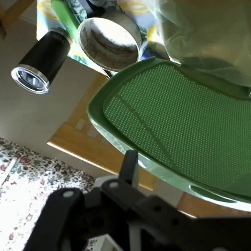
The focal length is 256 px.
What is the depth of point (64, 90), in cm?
142.7
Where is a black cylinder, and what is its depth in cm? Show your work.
Position in the image: (45, 59)
Endpoints: (23, 88), (68, 36)
Size in pixels = √((68 − 23)² + (88 − 36)²) = 69 px
Physical size ≈ 17.8 cm
Distance from the camera = focal length × physical size / size in pixels = 256 × 17.8 / 69 = 66.0 cm
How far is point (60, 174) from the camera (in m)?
1.291
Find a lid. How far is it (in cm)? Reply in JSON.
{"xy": [197, 125], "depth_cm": 31.4}
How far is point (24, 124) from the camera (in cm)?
130.3
